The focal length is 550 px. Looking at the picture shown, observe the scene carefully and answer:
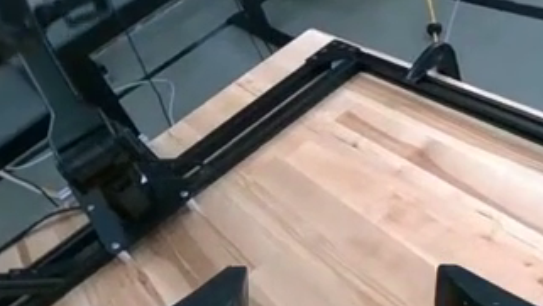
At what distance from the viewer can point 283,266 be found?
23.12 inches

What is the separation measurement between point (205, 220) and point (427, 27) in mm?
2060

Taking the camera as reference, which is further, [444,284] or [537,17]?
[537,17]

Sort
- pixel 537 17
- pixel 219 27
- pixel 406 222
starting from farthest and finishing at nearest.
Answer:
pixel 219 27 > pixel 537 17 > pixel 406 222

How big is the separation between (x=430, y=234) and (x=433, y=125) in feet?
0.551

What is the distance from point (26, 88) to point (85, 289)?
1.765ft

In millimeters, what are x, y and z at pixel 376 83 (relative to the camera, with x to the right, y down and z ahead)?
(147, -96, 771)

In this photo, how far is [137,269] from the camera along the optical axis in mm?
671

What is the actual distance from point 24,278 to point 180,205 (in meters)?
0.206

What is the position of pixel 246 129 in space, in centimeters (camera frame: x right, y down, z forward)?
(-3.5, -3.3, 79.2)

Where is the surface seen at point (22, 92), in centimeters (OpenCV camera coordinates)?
(-46.8, -11.3, 106.5)

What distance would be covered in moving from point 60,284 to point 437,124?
0.506 metres

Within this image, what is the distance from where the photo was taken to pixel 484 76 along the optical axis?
2.084 m

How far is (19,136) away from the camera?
37.92 inches

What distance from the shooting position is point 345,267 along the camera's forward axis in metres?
0.553

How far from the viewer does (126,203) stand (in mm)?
695

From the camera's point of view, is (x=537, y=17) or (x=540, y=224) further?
(x=537, y=17)

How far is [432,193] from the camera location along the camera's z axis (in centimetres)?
58.3

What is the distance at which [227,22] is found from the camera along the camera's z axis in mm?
3197

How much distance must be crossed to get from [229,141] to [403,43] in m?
1.858

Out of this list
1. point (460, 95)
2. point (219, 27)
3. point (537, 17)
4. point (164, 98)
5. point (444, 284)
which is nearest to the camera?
point (444, 284)

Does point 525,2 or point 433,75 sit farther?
point 525,2

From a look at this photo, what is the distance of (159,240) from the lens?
0.695 metres
